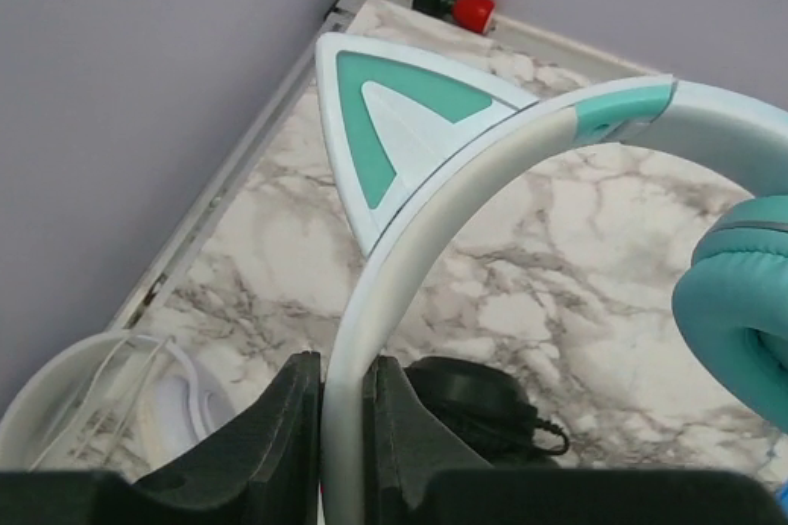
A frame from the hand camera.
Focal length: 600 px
What's the left-right separation from the fingertips to the cat ear seen at <401, 105> in cm? Answer in a sentence. The side offset from the fingertips to the cat ear seen at <401, 105> works out to 1.3 centimetres right.
Do we move right or left to line up with the teal headphones seen at <427, 134>? Answer in a sentence. The teal headphones seen at <427, 134> lies to the gripper's right.
What's the depth of the teal headphones seen at <427, 134> in this frame in cm? Answer in a sentence. From where the picture was taken, the teal headphones seen at <427, 134> is about 13.9 centimetres away.
